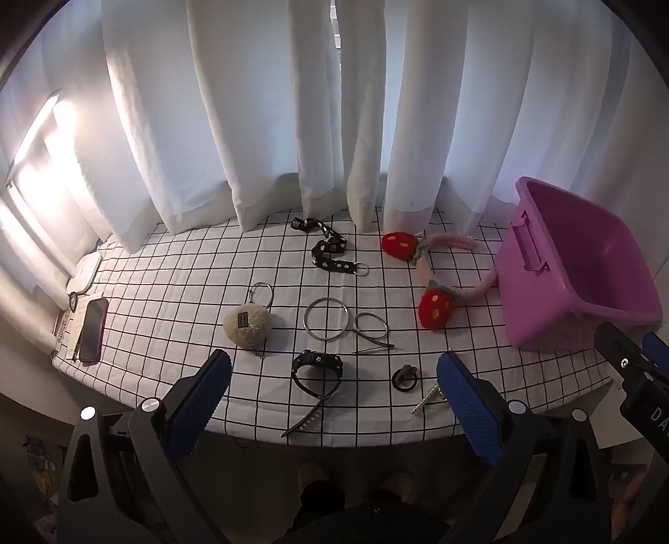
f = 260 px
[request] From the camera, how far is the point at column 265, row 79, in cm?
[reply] approximately 29.4 cm
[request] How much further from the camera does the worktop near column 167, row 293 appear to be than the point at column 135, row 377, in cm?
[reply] approximately 9.9 cm
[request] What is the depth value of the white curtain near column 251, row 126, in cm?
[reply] approximately 34.2 cm
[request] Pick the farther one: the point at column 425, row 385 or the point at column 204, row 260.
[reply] the point at column 204, row 260
